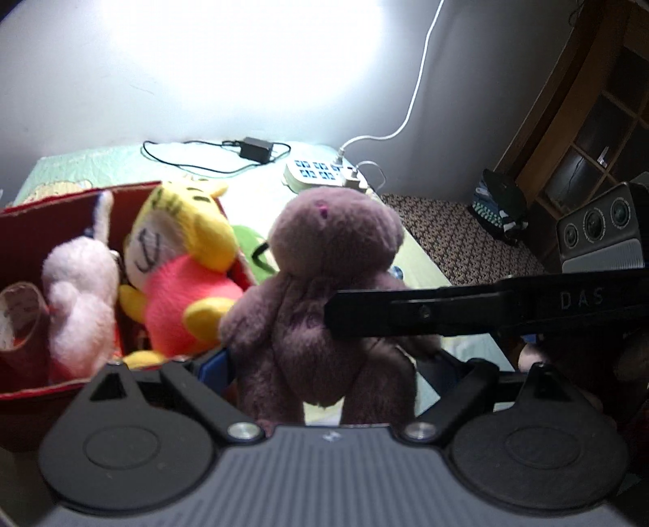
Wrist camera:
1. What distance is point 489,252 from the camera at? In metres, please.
0.989 m
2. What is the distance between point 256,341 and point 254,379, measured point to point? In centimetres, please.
1.6 cm
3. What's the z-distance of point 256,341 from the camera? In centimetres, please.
11.9 cm
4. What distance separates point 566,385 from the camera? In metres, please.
0.070 m
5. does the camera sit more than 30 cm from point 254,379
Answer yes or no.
No
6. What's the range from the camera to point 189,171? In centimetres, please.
50.5 cm
